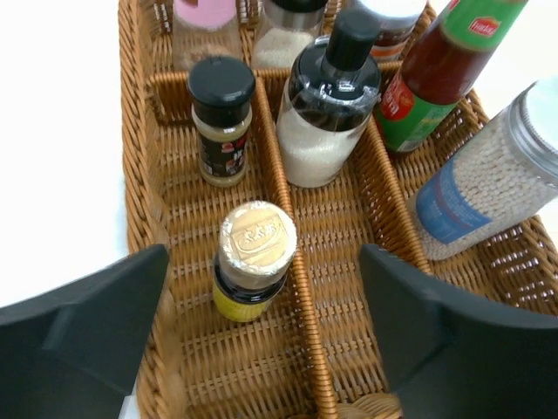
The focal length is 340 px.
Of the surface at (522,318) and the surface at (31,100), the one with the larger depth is the surface at (31,100).
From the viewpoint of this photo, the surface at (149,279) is 13.1 cm away.
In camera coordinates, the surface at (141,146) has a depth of 24.1 cm.
